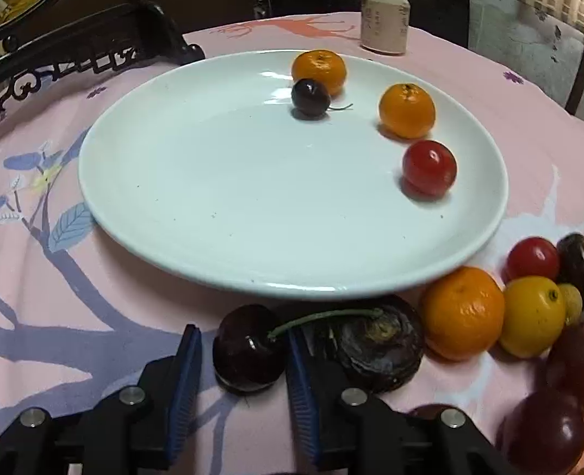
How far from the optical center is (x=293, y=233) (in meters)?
0.159

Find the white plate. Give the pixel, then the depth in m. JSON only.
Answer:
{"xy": [241, 186], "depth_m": 0.182}

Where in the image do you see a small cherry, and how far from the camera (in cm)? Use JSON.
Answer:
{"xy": [310, 99], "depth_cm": 22.3}

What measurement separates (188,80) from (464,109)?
216 millimetres

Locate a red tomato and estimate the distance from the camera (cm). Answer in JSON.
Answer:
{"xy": [429, 168], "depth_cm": 16.3}

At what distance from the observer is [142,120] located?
208 millimetres

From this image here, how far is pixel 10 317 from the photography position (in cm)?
12.3

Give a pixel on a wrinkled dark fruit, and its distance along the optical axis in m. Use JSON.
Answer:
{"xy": [379, 346], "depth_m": 0.109}

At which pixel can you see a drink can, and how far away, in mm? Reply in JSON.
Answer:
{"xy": [385, 19], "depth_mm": 349}

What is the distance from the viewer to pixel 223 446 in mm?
100

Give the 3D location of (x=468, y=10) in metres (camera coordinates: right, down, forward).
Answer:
(0.880, -1.054, 1.141)

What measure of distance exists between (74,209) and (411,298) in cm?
18.9

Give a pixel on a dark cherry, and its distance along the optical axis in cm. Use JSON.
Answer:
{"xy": [249, 348], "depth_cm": 10.5}

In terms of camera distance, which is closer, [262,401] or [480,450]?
[480,450]

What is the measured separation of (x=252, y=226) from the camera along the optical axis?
16.1 cm

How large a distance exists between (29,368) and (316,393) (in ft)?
0.417

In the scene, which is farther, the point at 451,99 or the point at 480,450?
the point at 451,99

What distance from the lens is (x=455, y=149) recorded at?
0.676 feet

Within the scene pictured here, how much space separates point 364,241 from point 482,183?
0.084 meters

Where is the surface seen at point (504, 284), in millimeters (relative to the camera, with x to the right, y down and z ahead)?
(113, 23, 150)

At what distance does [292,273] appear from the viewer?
0.139m

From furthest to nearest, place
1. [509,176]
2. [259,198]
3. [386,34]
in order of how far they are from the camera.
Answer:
[386,34]
[509,176]
[259,198]

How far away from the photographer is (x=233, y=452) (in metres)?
0.098
